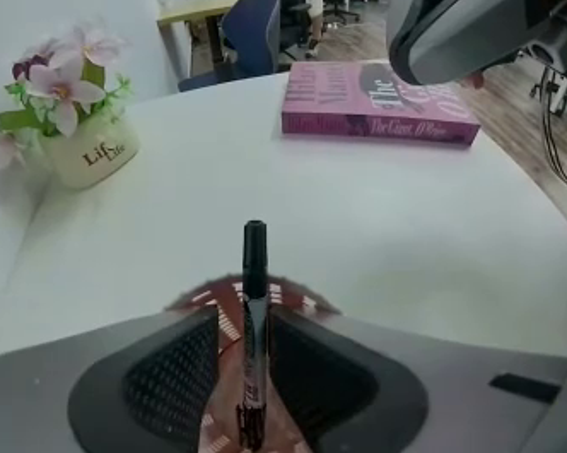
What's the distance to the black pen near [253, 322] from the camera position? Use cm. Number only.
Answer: 11.0
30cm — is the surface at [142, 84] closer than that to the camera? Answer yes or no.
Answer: No.
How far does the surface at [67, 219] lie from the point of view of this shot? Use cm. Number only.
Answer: 23.5
